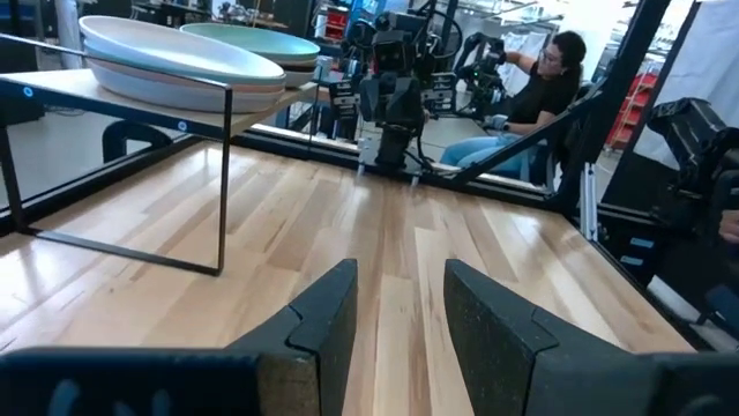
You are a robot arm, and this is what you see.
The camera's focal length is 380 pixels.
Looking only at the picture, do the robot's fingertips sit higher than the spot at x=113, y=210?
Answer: No.
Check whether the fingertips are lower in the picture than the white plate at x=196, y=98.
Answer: Yes.
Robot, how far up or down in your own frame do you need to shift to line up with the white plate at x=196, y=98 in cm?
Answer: Just 3.8 centimetres up.
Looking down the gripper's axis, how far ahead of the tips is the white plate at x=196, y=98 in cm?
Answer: Estimated 22.3 centimetres.
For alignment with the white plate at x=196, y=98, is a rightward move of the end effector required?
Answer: No
